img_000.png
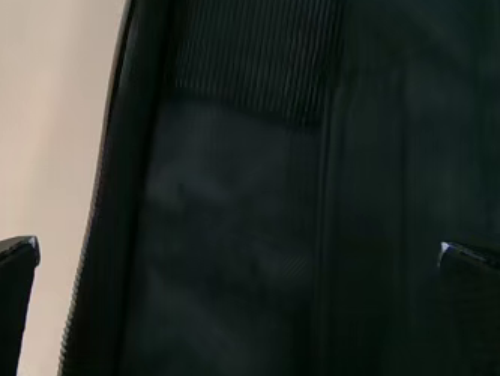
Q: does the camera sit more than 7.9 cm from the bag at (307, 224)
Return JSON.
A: {"estimate": true}
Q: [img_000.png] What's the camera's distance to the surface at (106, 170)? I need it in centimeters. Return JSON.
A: {"estimate_cm": 12.6}
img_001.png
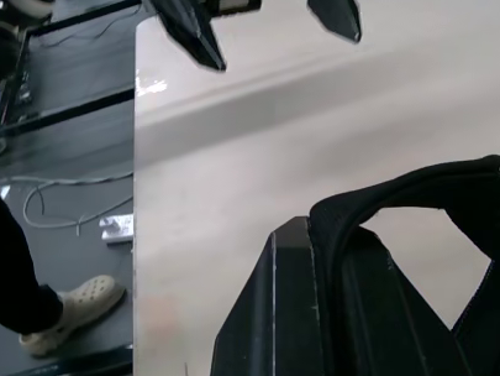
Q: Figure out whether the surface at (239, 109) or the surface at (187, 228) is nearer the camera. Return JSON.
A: {"estimate": "surface at (187, 228)"}
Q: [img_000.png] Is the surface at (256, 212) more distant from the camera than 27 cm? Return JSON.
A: {"estimate": false}
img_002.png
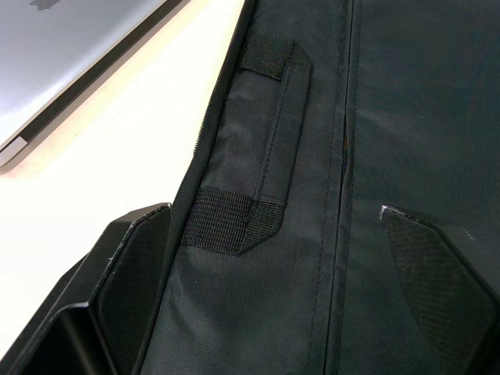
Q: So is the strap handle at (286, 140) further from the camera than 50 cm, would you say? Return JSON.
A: {"estimate": false}
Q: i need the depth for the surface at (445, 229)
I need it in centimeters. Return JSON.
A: {"estimate_cm": 7.6}
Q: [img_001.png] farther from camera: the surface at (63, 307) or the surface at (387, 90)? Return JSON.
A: {"estimate": "surface at (63, 307)"}
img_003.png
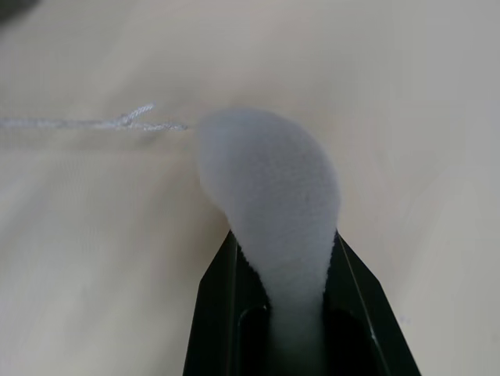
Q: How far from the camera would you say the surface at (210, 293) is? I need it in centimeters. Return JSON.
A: {"estimate_cm": 5.9}
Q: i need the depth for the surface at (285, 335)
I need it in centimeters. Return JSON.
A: {"estimate_cm": 5.9}
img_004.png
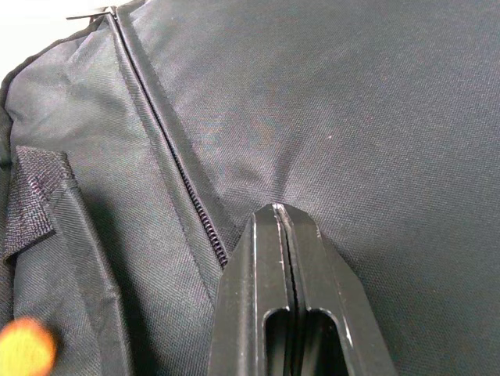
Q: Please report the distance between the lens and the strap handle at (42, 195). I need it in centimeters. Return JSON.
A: {"estimate_cm": 12.4}
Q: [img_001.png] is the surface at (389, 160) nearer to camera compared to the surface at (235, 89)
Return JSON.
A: {"estimate": true}
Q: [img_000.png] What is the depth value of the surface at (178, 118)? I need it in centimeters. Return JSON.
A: {"estimate_cm": 13.9}
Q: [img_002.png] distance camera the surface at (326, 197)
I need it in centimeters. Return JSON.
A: {"estimate_cm": 17.7}
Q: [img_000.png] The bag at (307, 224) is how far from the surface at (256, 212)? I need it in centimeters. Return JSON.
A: {"estimate_cm": 1.2}
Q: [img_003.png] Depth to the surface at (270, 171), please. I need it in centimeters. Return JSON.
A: {"estimate_cm": 7.0}
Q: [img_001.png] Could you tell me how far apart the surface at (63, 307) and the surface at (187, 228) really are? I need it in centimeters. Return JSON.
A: {"estimate_cm": 94.0}
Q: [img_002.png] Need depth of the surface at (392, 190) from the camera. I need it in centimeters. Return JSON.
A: {"estimate_cm": 17.8}
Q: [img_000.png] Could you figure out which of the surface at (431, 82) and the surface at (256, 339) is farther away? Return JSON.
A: {"estimate": "surface at (431, 82)"}
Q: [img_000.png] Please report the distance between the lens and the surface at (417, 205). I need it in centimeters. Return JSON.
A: {"estimate_cm": 14.0}
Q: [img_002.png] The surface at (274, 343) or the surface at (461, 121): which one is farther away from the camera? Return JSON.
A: {"estimate": "surface at (461, 121)"}
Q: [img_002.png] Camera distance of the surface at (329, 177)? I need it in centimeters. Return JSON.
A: {"estimate_cm": 18.3}
